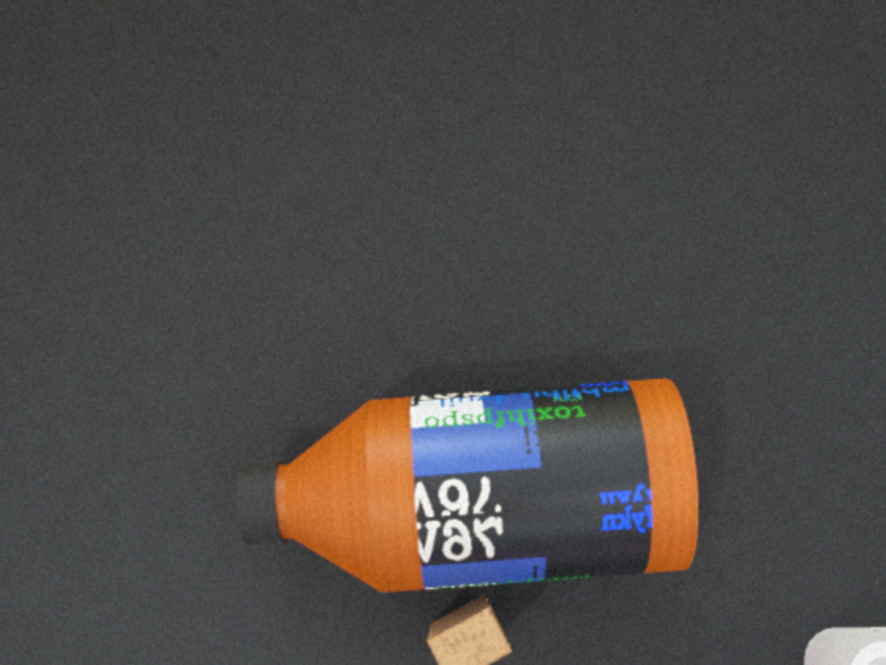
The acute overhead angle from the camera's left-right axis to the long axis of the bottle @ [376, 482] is 4°.
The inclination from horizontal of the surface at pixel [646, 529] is 33°.
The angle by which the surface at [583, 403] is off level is 48°.
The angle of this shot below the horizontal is 79°.
